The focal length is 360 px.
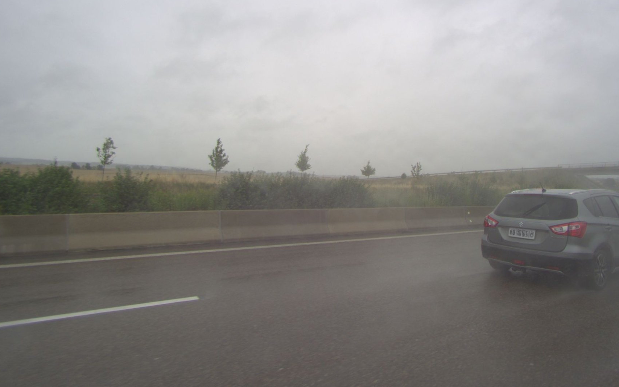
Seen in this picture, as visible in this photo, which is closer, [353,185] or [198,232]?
[198,232]

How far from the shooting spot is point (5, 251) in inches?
296

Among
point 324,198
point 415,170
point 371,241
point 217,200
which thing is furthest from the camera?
point 415,170

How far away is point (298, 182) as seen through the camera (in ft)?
38.8

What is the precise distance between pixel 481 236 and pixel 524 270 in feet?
1.96

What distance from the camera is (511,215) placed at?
14.6 feet

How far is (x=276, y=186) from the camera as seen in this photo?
37.2ft

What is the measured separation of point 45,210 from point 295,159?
3278 cm

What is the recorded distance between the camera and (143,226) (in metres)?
8.97

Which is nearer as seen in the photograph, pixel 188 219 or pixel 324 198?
pixel 188 219

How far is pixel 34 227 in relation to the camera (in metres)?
7.89

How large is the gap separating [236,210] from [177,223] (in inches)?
64.4

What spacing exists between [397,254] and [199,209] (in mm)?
6271

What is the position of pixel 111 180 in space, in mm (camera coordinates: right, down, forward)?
(-5140, -330, 9288)

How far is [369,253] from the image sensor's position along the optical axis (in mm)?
5153

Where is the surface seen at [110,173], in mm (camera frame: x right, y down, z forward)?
(-5306, -507, 9549)

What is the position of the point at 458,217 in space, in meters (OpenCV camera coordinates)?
(2.00, 0.31, 4.81)

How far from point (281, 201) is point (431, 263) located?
270 inches

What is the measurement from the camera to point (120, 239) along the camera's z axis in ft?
28.4

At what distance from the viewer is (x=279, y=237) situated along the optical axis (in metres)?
10.7

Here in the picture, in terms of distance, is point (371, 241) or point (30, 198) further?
point (30, 198)

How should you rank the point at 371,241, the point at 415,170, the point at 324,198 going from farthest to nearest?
1. the point at 415,170
2. the point at 324,198
3. the point at 371,241

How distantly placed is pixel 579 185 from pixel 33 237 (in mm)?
27054
